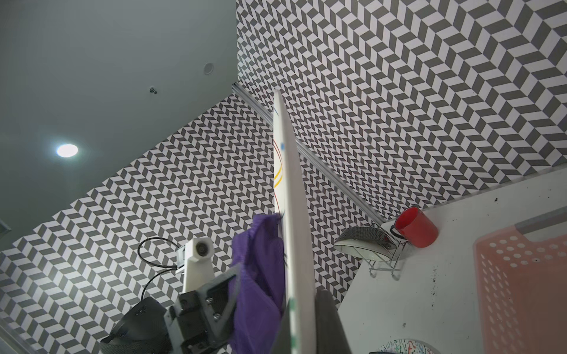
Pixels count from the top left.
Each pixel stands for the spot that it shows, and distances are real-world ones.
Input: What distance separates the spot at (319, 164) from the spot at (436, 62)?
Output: approximately 552 mm
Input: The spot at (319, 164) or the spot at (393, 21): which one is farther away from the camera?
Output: the spot at (319, 164)
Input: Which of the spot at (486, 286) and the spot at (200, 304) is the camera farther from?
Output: the spot at (486, 286)
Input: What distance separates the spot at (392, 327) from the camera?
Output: approximately 475 mm
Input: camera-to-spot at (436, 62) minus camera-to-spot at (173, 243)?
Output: approximately -277 mm
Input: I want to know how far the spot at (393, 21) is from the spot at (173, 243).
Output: approximately 865 mm
